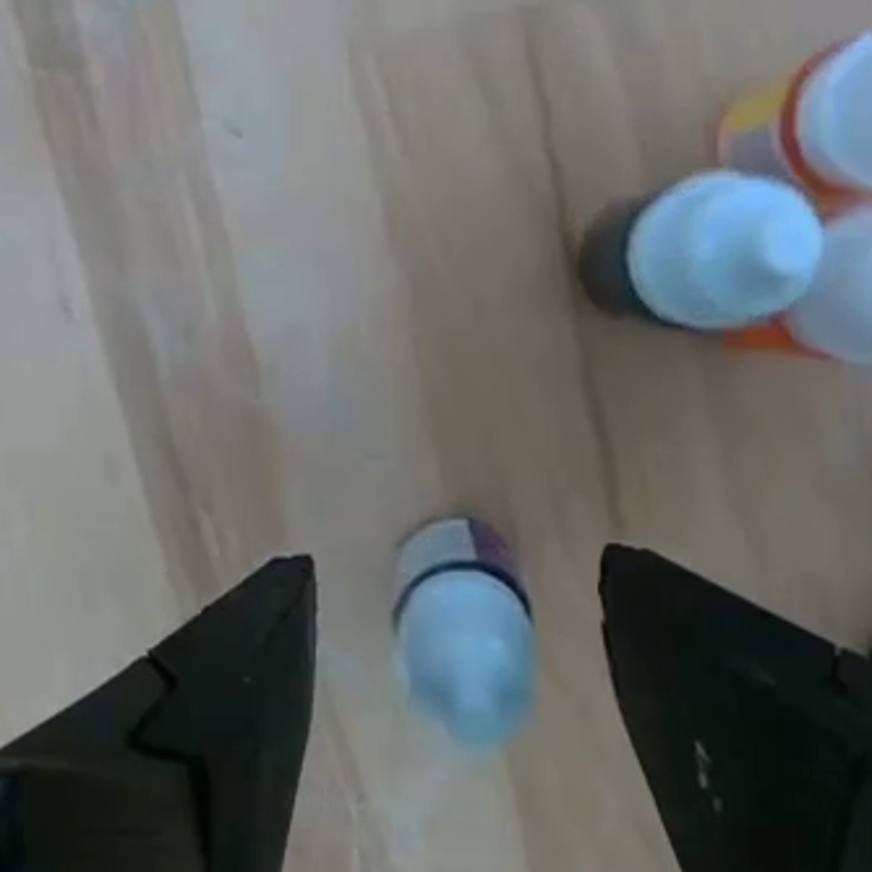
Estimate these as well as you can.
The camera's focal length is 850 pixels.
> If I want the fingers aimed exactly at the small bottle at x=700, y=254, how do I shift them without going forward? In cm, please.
Right: 2.4 cm / up: 4.2 cm.
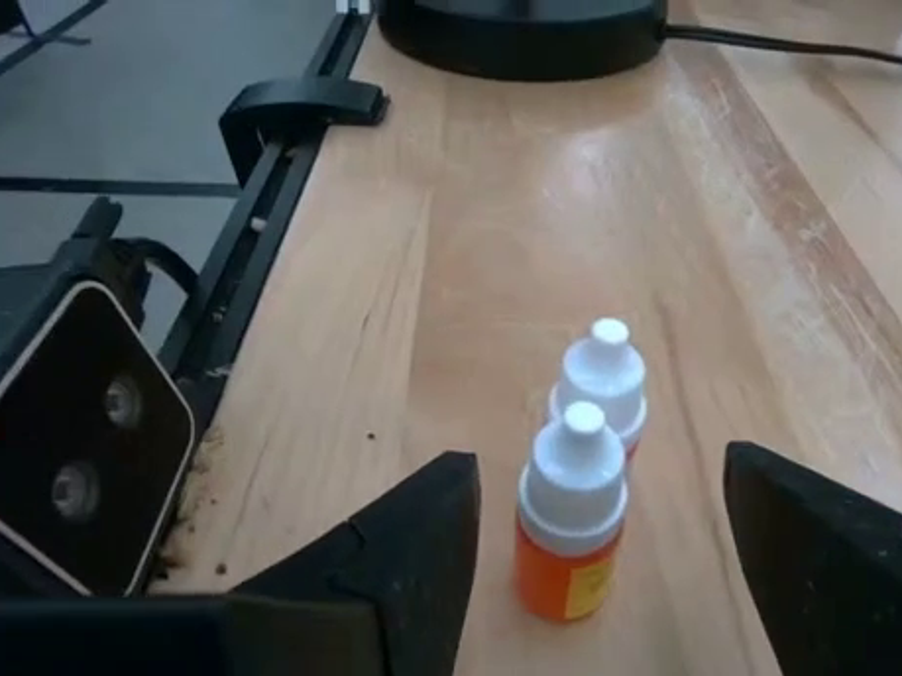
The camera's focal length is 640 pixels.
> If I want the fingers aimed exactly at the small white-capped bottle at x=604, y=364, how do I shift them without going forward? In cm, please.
Left: 0.1 cm / up: 1.8 cm.
